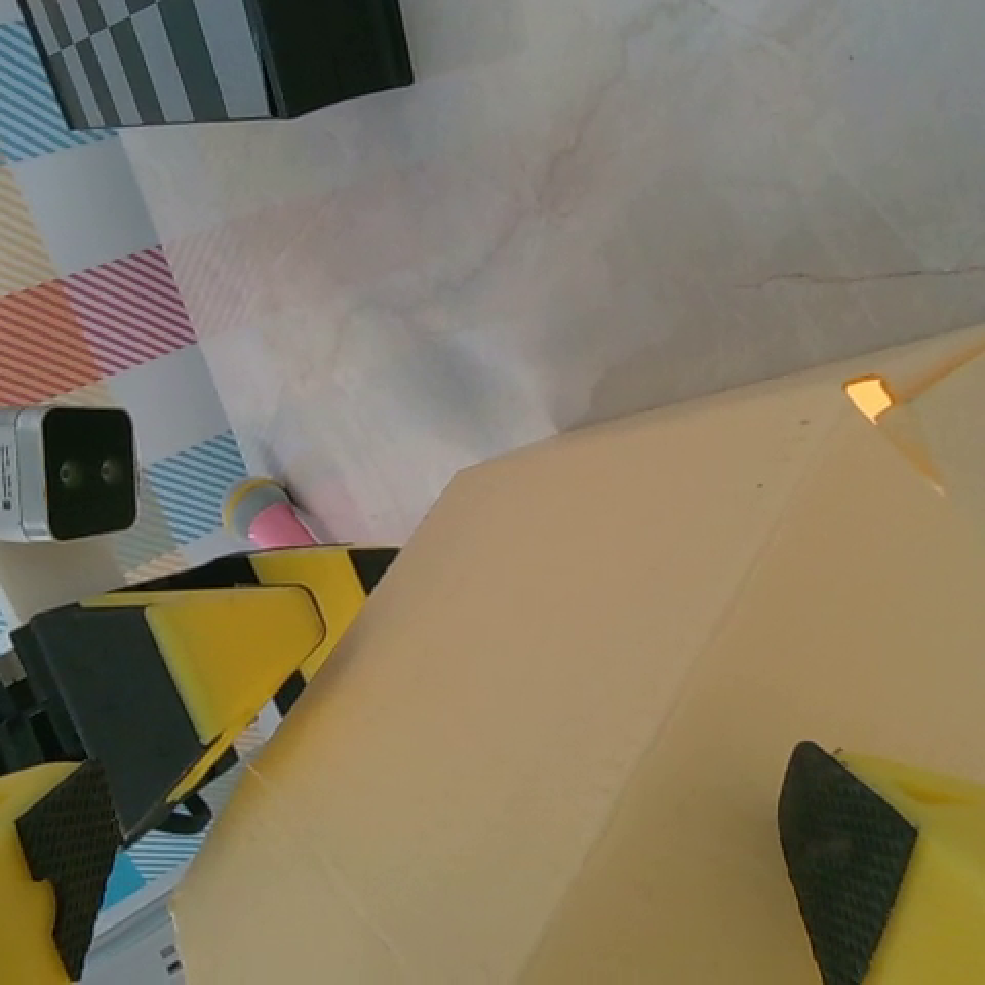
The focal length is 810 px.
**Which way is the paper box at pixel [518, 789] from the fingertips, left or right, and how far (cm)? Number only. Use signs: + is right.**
1.0

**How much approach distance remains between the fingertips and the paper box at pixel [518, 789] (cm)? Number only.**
1.5

